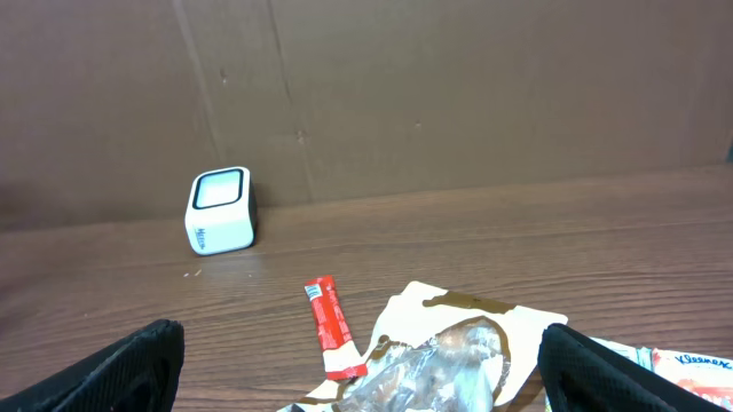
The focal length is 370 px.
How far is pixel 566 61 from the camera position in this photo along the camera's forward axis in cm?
53.1

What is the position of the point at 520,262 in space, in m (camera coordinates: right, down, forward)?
(0.177, 0.066, 0.417)

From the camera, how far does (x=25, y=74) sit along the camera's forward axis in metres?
0.61

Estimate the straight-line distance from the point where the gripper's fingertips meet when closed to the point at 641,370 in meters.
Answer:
0.06

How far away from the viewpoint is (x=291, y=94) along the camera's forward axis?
587mm

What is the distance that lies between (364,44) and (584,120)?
0.35 meters

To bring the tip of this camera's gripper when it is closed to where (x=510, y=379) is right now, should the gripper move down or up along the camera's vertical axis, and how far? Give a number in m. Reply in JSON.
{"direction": "down", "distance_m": 0.089}

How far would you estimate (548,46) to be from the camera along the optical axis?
1.723 ft

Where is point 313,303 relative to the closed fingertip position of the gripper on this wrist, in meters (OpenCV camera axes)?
(-0.053, 0.071, 0.299)

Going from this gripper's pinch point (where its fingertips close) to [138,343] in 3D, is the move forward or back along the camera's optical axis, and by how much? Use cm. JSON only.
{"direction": "back", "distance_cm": 1.7}

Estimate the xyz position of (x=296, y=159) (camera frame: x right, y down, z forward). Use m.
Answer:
(-0.114, -0.076, 0.633)

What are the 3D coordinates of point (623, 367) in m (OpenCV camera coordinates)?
(0.048, 0.030, 0.068)

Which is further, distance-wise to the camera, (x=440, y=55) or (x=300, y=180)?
(x=300, y=180)

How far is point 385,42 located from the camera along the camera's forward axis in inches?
21.37

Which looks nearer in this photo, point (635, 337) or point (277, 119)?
point (635, 337)

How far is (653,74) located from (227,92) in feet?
2.10

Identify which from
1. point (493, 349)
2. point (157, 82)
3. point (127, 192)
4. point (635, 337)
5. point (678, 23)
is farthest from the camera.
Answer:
point (127, 192)

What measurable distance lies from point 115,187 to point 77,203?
0.327ft

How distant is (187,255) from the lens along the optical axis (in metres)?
0.55

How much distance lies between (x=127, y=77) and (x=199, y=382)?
51.2 cm

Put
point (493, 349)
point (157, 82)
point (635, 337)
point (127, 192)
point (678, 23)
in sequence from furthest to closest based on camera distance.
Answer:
point (127, 192), point (157, 82), point (678, 23), point (635, 337), point (493, 349)

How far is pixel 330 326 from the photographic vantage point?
0.35m

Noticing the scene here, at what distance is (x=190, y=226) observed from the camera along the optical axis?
518 millimetres

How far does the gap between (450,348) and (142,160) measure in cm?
62.5

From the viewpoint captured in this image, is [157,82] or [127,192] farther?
[127,192]

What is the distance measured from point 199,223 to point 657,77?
686 mm

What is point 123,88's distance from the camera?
1.992ft
